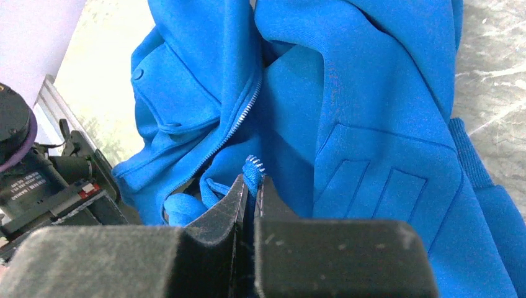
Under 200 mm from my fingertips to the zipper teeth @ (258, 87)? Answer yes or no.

yes

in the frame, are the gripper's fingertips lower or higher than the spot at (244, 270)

higher

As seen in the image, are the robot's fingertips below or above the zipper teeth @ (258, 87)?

below

